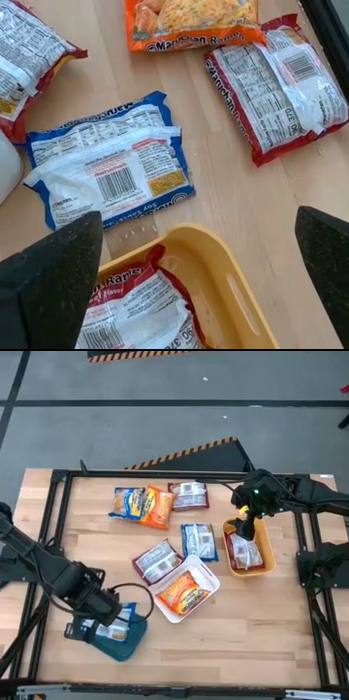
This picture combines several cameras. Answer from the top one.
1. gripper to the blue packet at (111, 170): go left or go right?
left
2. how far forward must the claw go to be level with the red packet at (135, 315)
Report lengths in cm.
8.6
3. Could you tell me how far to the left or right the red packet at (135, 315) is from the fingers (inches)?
left by 1.4
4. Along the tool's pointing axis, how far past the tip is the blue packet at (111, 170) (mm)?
162
